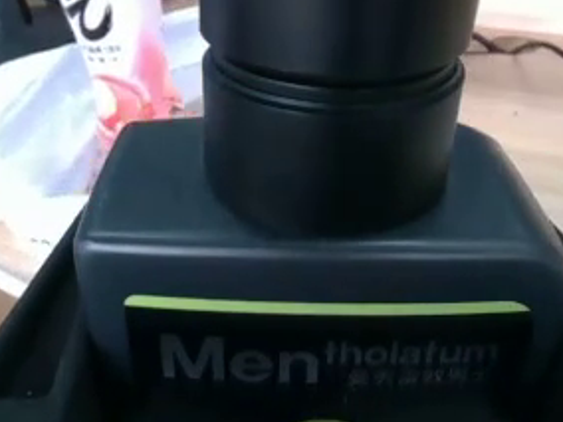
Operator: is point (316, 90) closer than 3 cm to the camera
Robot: No.
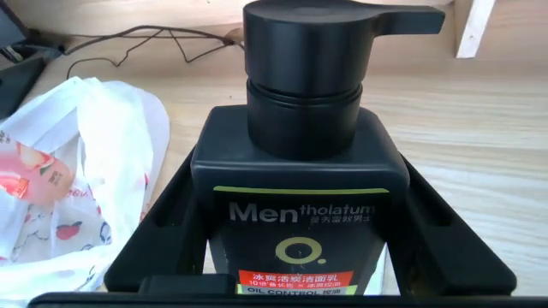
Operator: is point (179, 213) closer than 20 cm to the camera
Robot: Yes.
